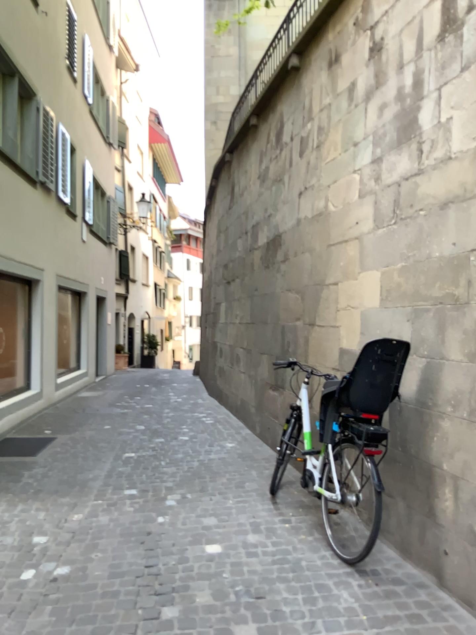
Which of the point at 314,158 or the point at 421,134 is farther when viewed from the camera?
the point at 314,158

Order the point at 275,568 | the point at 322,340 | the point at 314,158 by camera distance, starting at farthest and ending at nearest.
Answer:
the point at 314,158 > the point at 322,340 > the point at 275,568

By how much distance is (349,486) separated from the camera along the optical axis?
10.8 feet

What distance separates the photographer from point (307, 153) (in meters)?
4.98

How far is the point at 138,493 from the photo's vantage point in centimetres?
427

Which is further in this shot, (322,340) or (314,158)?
(314,158)

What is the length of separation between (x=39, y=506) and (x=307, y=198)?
348 cm

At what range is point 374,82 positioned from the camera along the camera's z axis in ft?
12.2

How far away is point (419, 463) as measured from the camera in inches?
118

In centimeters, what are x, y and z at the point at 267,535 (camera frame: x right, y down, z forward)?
(19, 144, 342)

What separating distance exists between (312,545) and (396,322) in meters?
1.50

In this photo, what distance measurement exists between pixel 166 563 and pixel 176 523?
0.56 meters

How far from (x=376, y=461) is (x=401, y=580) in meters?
0.67

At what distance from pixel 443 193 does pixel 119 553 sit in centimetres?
289

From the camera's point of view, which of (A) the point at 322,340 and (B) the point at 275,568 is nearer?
(B) the point at 275,568

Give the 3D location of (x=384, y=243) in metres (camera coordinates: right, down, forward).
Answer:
(0.97, -0.49, 3.49)

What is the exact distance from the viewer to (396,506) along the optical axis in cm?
319

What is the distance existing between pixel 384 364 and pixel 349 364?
0.83 metres

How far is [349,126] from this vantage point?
4.09 m

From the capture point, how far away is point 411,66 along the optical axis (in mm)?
3254

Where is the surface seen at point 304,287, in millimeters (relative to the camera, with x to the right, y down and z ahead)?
(612, -259, 4836)

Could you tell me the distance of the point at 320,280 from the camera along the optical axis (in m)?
4.51

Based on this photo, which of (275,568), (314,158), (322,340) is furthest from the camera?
(314,158)
